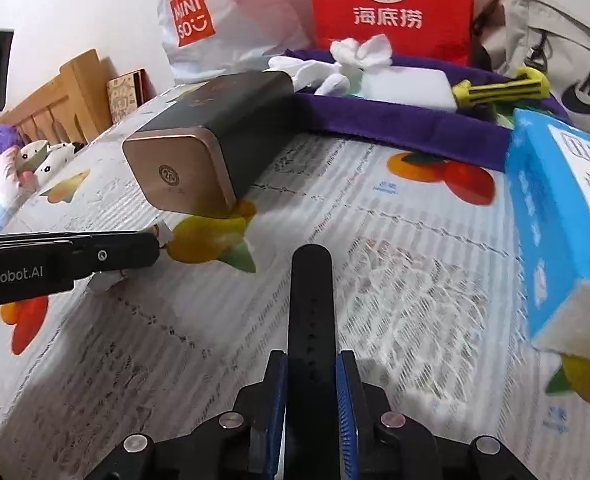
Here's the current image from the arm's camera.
**Question:** Need depth of the spot at pixel (x=444, y=268) from the camera.
**Answer:** 15.2 centimeters

**Question:** Distance, the spot at pixel (x=378, y=24) to the black strap at (x=312, y=311)?
**Answer:** 41.7 centimeters

**Question:** In three-dimensional space, how far apart are the spot at pixel (x=312, y=416) and the spot at pixel (x=134, y=294)?
**Answer:** 12.5 centimeters

**Question:** Estimate the distance between the camera and the black strap at (x=312, y=311).
**Answer:** 13.9 centimeters

**Question:** Distance of the spot at pixel (x=444, y=268) relative to the spot at pixel (x=301, y=327)?
**Answer:** 8.2 centimeters

**Question:** Next: the spot at pixel (x=378, y=24) or the spot at pixel (x=312, y=416), which is closer to the camera?
**Answer:** The spot at pixel (x=312, y=416)

